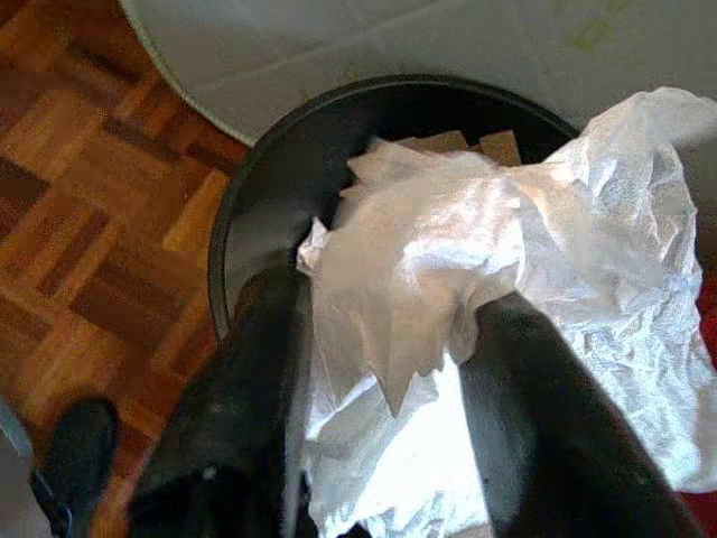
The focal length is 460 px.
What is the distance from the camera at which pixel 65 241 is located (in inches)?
23.18

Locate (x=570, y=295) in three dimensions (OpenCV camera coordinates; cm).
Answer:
(5.4, 0.8, 11.5)

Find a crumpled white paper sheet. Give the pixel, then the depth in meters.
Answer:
[448, 248], 0.094 meters

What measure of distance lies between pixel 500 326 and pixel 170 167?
0.627 meters

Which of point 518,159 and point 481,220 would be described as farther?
point 518,159

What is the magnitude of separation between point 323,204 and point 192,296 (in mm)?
267

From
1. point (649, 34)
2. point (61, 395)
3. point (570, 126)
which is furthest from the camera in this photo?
point (61, 395)

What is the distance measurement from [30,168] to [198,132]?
23.2cm

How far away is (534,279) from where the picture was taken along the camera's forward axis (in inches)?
4.32

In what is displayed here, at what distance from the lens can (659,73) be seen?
0.775 ft

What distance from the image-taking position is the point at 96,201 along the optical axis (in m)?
0.603

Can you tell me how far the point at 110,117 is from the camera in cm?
63.6

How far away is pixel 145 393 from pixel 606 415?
1.896ft

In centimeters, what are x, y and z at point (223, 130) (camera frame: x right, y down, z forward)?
(-18.5, -18.4, 61.6)

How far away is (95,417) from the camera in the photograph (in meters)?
0.523

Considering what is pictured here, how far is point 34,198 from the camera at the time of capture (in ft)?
1.977

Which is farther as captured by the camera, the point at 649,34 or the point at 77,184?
the point at 77,184

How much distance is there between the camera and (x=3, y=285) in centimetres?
57.2
